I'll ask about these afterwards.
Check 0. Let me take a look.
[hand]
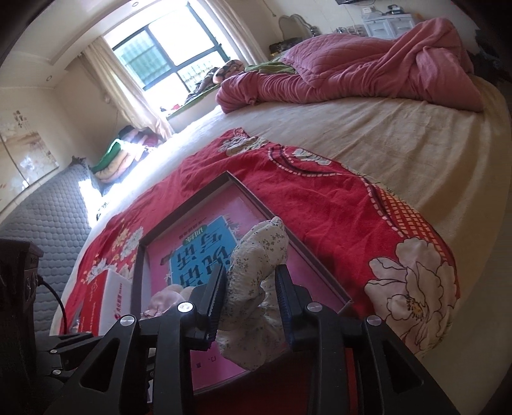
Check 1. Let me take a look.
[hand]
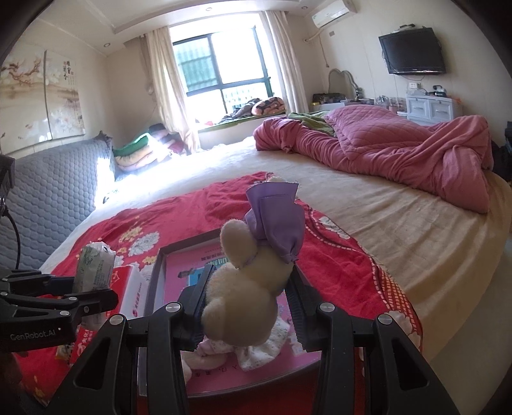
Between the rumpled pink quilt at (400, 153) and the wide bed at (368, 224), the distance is 30 cm.
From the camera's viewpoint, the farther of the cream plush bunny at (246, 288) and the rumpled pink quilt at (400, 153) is the rumpled pink quilt.
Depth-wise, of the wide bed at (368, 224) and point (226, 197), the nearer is the wide bed at (368, 224).
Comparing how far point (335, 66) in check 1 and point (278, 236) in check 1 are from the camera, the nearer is point (278, 236) in check 1.
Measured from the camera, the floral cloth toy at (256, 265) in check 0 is 11 cm away.
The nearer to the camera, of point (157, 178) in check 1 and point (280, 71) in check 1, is point (157, 178) in check 1.
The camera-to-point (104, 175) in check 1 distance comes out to 133 cm.
